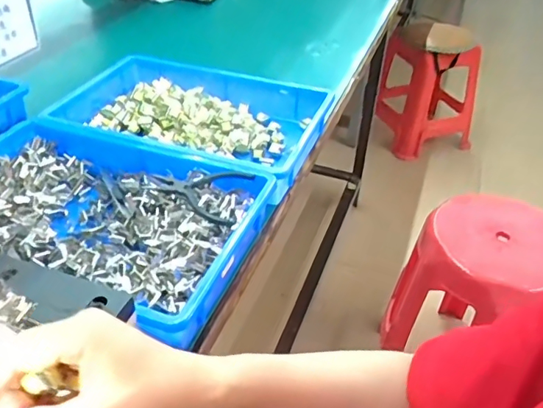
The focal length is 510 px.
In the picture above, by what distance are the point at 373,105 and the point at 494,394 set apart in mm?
1691

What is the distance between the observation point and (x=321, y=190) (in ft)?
5.457

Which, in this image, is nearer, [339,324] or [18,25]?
[18,25]

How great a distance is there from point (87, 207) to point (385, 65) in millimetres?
1491

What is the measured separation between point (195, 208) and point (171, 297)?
0.116 m

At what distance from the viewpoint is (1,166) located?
633mm

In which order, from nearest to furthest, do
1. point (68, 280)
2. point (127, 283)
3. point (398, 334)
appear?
point (68, 280)
point (127, 283)
point (398, 334)

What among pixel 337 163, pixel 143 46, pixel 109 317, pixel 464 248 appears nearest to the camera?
pixel 109 317

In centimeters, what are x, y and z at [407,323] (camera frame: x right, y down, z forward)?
(28.2, 24.7, 106.1)

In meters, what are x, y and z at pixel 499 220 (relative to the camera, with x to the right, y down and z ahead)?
(0.445, 0.032, 1.003)

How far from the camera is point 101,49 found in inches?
58.10

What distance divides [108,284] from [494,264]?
709 mm

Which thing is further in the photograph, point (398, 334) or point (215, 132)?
point (398, 334)

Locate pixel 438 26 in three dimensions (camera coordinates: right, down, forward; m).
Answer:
(0.563, -0.597, 1.732)

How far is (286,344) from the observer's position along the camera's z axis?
4.195 feet

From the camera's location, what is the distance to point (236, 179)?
60.2cm

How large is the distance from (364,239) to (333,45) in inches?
42.88

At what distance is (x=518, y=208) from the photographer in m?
1.028

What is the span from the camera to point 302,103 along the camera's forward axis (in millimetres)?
808

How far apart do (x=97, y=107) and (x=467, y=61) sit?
1.364 m

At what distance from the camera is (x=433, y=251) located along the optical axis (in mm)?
970

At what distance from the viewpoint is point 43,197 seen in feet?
2.014

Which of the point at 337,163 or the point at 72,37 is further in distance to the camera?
the point at 337,163
